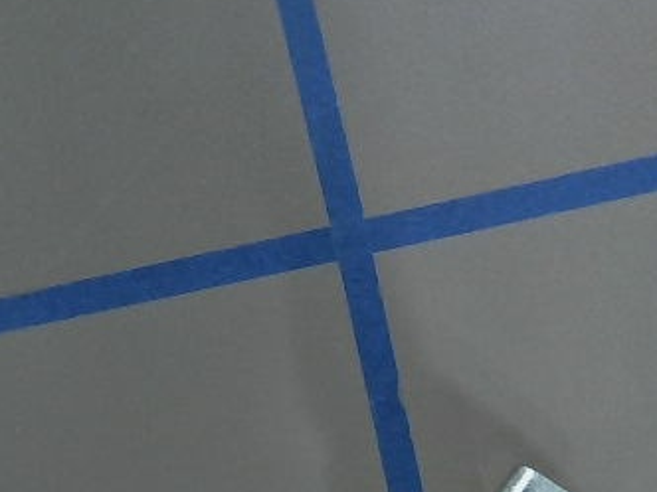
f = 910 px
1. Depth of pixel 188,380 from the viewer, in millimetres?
264 mm
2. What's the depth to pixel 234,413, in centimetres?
26.3 cm
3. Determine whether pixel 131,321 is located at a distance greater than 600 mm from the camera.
no
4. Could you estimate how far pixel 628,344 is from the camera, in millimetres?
252 mm
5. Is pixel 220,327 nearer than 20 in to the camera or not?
yes
